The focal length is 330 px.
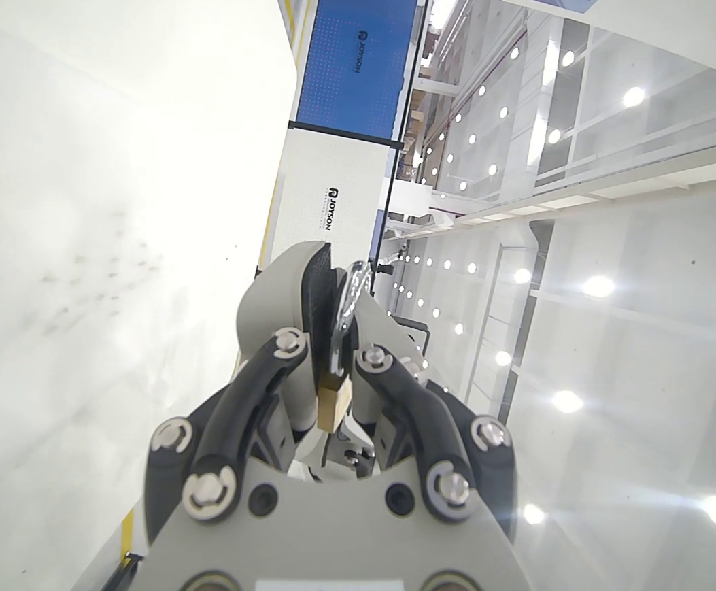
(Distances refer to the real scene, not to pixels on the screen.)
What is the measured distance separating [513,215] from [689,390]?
4.728 meters

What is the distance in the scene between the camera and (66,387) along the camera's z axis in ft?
0.613

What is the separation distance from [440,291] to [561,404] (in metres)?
4.232

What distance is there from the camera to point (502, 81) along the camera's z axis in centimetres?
773.4

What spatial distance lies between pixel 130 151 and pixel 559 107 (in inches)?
341.40

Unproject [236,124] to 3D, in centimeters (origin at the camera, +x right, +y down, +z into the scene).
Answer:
(-13.4, -19.1, 34.0)

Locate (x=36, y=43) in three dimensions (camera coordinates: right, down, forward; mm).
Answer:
(-136, -106, 111)

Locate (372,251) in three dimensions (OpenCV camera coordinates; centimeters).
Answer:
(12.8, -39.8, 291.2)

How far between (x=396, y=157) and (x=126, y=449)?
2.907 meters

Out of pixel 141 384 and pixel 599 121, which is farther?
pixel 599 121

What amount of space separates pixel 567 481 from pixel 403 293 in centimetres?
569.1

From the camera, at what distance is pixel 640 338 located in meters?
5.254

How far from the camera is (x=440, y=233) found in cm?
979.9

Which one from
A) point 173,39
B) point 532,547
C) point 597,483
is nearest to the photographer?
point 173,39

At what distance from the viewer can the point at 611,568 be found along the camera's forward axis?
5212mm

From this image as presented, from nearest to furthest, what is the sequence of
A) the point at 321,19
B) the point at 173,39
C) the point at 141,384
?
the point at 173,39 < the point at 141,384 < the point at 321,19

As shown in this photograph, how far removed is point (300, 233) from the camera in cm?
290.1

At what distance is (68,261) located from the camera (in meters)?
0.163

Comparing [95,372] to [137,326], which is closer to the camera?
[95,372]

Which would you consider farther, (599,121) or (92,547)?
(599,121)

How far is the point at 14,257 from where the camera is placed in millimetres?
132

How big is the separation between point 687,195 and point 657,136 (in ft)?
3.367

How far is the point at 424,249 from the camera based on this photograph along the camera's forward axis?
32.245 ft
